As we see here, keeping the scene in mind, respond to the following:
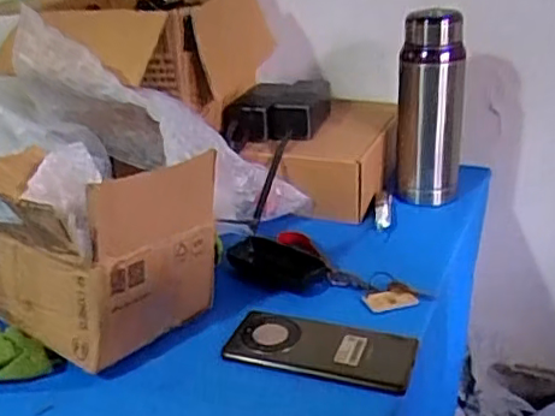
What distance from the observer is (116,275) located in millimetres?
560

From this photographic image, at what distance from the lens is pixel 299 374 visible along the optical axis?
1.895 feet

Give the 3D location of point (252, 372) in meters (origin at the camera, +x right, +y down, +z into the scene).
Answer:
(-0.022, 0.142, 0.588)

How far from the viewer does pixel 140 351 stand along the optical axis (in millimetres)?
612

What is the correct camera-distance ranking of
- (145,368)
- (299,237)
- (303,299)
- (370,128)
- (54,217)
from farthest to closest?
(370,128), (299,237), (303,299), (145,368), (54,217)

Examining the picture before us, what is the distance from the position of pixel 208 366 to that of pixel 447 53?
45.3cm

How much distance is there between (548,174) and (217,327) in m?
0.534

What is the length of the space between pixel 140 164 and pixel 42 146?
0.126m

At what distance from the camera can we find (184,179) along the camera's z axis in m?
0.574

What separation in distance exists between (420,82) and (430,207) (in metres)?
0.157

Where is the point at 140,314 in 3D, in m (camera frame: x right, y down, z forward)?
(-0.122, 0.095, 0.599)

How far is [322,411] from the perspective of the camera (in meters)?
0.535

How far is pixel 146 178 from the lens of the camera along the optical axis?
21.11 inches

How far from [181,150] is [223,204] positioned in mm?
81

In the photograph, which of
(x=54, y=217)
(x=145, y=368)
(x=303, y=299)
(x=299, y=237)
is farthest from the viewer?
(x=299, y=237)

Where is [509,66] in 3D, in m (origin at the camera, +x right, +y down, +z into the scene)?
(0.300, -0.183, 0.896)

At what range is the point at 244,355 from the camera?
0.599 m

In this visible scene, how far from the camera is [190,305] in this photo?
0.653 metres

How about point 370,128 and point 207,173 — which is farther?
point 370,128

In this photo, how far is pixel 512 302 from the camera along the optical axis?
1.027 meters

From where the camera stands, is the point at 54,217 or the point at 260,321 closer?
the point at 54,217

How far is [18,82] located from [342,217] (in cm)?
44.0

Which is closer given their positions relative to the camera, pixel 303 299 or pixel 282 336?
pixel 282 336
